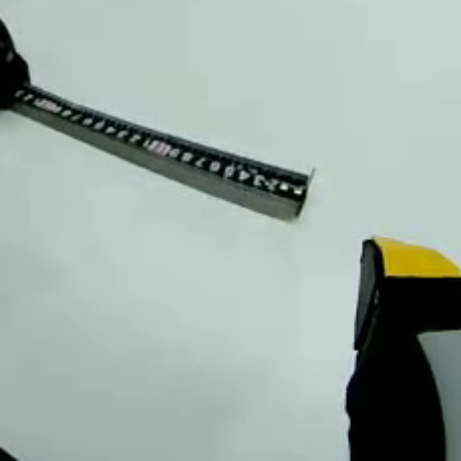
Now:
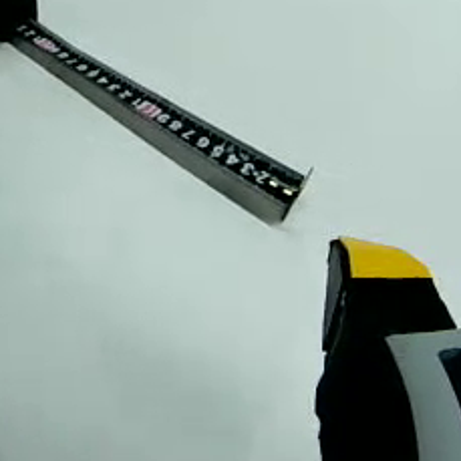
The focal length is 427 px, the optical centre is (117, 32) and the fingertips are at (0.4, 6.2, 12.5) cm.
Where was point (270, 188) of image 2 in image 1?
[282, 192]
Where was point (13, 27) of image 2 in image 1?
[11, 94]
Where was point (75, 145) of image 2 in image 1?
[87, 190]
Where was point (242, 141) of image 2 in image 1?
[248, 158]
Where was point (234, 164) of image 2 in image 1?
[246, 178]
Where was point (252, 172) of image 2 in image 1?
[263, 182]
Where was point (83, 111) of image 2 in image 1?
[93, 159]
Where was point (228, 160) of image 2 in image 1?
[240, 176]
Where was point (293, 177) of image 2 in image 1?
[299, 178]
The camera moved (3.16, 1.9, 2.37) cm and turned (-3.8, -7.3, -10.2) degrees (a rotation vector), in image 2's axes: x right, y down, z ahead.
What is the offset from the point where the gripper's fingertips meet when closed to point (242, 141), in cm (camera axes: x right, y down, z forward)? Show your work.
Match in image 1: (248, 158)
Lens distortion: noticeable, but triangulation still works here
Corrected for the turn = (248, 158) rotated by (3.8, 7.3, 10.2) degrees = (284, 159)
Parallax in x = 284 − 242 = 42 px
Pixels from centre = 284 − 117 = 167 px
Depth = (focal length × move right − pixels from centre × move ahead) / parallax = (427 × 3.16 − 167 × 2.37) / 42 = (1349.32 − 395.79) / 42 = 953.53 / 42 = 22.7 cm
Right of the camera ≈ 7.0 cm
Down from the camera ≈ 6.1 cm
Offset = (right, down, depth) − fingertips = (7.0, 6.1, 22.7) − (0.4, 6.2, 12.5) = (6.6, -0.1, 10.2) cm
Between the fingers? no
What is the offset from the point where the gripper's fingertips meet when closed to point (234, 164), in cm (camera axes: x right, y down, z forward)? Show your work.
Match in image 1: (246, 178)
Lens distortion: noticeable, but triangulation still works here
Corrected for the turn = (246, 178) rotated by (3.8, 7.3, 10.2) degrees = (277, 178)
Parallax in x = 277 − 234 = 43 px
Pixels from centre = 277 − 117 = 160 px
Depth = (focal length × move right − pixels from centre × move ahead) / parallax = (427 × 3.16 − 160 × 2.37) / 43 = (1349.32 − 379.2) / 43 = 970.12 / 43 = 22.6 cm
Right of the camera ≈ 6.6 cm
Down from the camera ≈ 7.4 cm
Offset = (right, down, depth) − fingertips = (6.6, 7.4, 22.6) − (0.4, 6.2, 12.5) = (6.2, 1.2, 10.1) cm
Between the fingers? no
